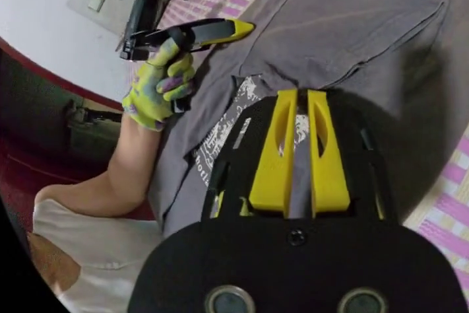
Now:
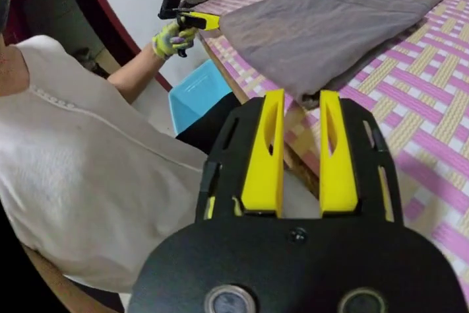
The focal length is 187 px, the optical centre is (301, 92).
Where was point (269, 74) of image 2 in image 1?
hidden
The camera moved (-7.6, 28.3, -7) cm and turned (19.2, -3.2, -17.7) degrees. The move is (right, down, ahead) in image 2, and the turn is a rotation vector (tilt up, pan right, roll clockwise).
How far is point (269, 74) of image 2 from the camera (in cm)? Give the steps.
Match in image 1: hidden, so can't triangulate
Depth by eye ≈ 24.0 cm
